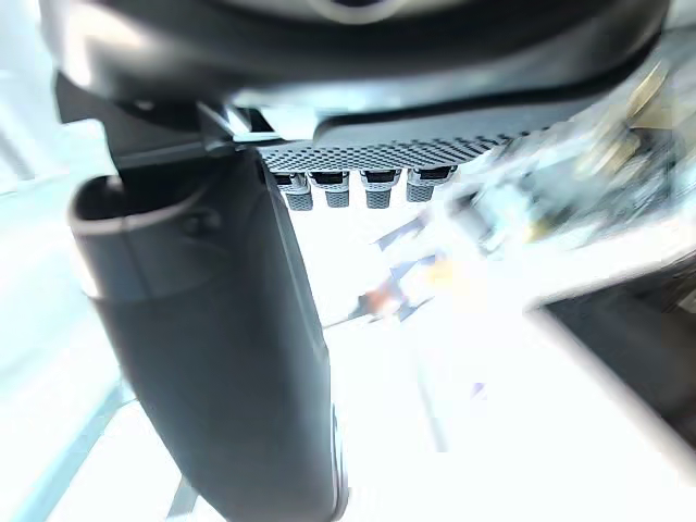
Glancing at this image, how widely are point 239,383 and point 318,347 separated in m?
0.020

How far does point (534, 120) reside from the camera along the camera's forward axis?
0.183ft

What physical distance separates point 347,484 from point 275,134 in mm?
100

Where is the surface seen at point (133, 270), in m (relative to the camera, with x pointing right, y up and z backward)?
(-0.031, -0.001, -0.046)

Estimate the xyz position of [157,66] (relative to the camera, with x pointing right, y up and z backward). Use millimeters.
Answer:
(-26, 26, -43)

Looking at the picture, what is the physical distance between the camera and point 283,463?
0.069m

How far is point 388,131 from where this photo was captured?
0.062 m

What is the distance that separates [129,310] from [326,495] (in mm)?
64

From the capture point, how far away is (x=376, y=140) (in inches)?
2.68

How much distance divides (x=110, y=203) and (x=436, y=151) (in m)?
0.063

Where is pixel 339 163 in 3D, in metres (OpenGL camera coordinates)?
(-0.004, 0.027, -0.088)

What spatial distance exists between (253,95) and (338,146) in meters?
0.027

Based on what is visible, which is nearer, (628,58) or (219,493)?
(628,58)

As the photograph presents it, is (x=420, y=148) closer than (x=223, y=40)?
No

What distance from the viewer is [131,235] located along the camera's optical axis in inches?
1.75

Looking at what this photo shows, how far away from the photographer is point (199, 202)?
47 millimetres

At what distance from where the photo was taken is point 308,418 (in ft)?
0.228

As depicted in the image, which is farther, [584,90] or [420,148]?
[420,148]

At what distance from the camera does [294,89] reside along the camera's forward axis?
4.7 cm

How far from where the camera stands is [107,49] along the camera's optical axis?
0.138 ft

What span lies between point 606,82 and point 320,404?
0.252 ft
